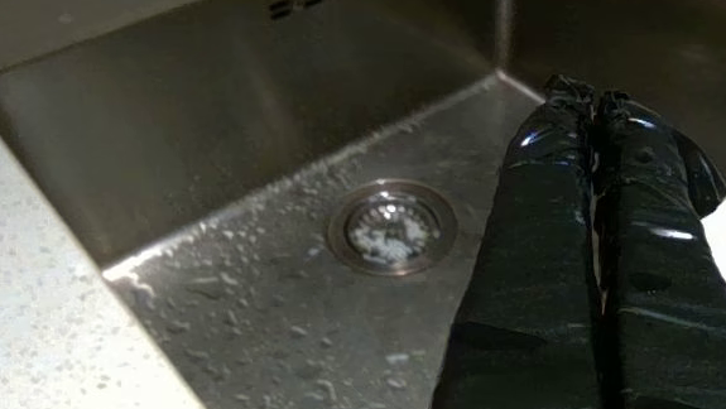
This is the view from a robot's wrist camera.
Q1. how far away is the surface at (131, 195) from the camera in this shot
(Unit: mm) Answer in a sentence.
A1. In camera coordinates, the surface at (131, 195) has a depth of 703 mm.

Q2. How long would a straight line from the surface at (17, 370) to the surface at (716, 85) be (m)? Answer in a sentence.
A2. The actual distance between the surface at (17, 370) and the surface at (716, 85) is close to 0.553 m.

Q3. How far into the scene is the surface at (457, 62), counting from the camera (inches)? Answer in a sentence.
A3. The range from the camera to the surface at (457, 62) is 33.3 in.

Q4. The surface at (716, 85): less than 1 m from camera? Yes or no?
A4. yes

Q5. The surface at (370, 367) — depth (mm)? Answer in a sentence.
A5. The distance from the camera to the surface at (370, 367) is 638 mm.

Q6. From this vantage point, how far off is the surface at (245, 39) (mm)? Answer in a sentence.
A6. The camera sees the surface at (245, 39) at a depth of 688 mm.

